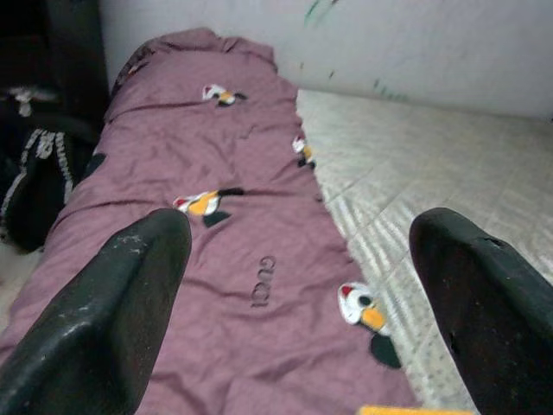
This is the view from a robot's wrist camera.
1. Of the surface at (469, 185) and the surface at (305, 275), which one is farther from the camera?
the surface at (469, 185)
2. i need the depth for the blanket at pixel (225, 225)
0.587 metres
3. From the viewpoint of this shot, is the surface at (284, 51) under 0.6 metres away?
no
